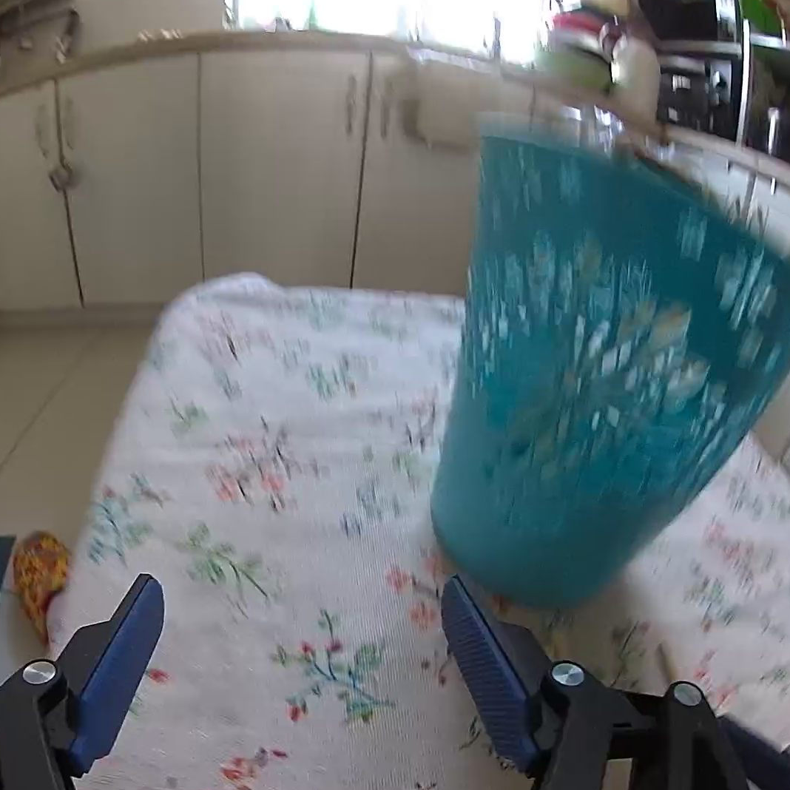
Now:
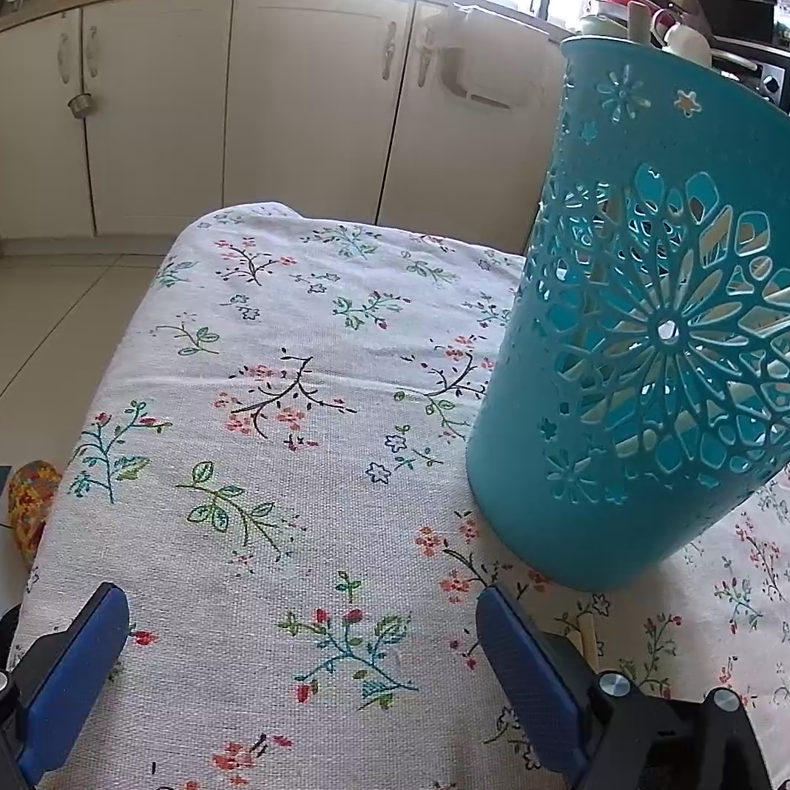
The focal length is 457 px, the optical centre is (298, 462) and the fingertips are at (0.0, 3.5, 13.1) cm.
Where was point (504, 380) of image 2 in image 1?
[451, 434]
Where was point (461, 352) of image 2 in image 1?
[425, 405]
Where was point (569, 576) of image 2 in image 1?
[530, 597]
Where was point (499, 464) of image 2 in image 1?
[454, 505]
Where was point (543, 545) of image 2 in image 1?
[501, 572]
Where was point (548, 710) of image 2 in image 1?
[501, 700]
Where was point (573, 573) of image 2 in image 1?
[533, 594]
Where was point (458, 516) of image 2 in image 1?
[424, 554]
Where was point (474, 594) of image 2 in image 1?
[441, 620]
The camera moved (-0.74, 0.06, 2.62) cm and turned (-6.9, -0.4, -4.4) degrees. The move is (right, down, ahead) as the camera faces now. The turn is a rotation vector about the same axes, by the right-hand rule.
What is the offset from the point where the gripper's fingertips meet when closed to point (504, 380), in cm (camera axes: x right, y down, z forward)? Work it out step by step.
In image 1: (451, 434)
Lens distortion: too large to triangulate
Depth ≈ 14.0 cm
Right of the camera ≈ 6.9 cm
Down from the camera ≈ -2.7 cm
From the fingertips = (right, down, depth) - fingertips = (6.9, -2.7, 14.0) - (0.0, 3.5, 13.1) = (6.9, -6.2, 0.9) cm
Would closing now pinch that exact spot? no
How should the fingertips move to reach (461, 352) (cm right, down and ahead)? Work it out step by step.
In image 1: (425, 405)
Lens distortion: too large to triangulate
Depth ≈ 22.5 cm
Right of the camera ≈ 8.6 cm
Down from the camera ≈ -5.8 cm
From the fingertips = (right, down, depth) - fingertips = (8.6, -5.8, 22.5) - (0.0, 3.5, 13.1) = (8.6, -9.3, 9.4) cm
Would closing now pinch that exact spot? no
